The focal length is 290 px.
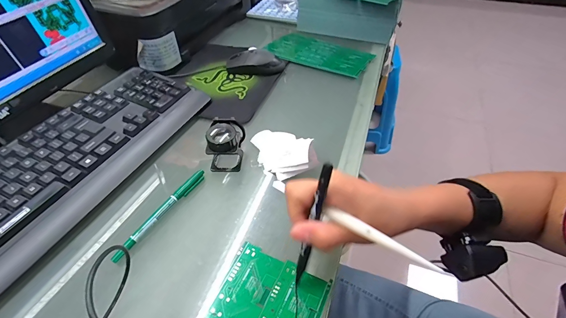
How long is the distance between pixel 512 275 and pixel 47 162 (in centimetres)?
120.7

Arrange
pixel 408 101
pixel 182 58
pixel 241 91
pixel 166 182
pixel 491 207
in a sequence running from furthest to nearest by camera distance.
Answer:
pixel 408 101 > pixel 182 58 > pixel 241 91 > pixel 166 182 > pixel 491 207

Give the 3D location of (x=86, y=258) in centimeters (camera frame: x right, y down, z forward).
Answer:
(-20.9, 10.5, 31.3)

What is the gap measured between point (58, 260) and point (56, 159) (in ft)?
0.424

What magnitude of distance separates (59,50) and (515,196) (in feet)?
2.080

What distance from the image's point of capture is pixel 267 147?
42.4 cm

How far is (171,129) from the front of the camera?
1.494ft

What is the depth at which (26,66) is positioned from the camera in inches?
15.56

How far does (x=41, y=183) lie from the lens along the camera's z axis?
0.346 metres

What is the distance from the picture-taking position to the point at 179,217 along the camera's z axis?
1.148ft

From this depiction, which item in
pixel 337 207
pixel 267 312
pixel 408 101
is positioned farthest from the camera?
pixel 408 101

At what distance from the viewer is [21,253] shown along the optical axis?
30.6 cm

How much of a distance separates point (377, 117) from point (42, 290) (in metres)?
1.345

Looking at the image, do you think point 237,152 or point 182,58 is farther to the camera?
point 182,58

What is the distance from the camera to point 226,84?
1.825 feet

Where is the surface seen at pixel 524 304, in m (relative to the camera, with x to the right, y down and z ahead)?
(0.753, 0.454, 0.916)

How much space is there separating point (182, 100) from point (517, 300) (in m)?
1.136

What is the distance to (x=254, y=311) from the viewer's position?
272 mm

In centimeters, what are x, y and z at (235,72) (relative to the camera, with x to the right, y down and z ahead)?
(-9.3, -16.8, 57.6)

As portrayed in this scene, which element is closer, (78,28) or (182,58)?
(78,28)

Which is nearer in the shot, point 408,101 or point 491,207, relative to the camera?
point 491,207

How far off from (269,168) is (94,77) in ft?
1.445

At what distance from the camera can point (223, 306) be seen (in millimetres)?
275
